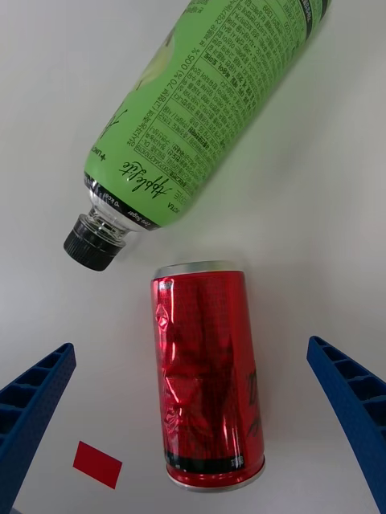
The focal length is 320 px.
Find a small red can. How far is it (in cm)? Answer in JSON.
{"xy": [208, 379], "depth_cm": 14.8}
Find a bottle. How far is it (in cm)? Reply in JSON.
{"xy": [213, 70], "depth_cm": 15.4}
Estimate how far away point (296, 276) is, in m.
0.189
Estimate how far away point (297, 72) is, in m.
0.201
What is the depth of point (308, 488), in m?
0.176
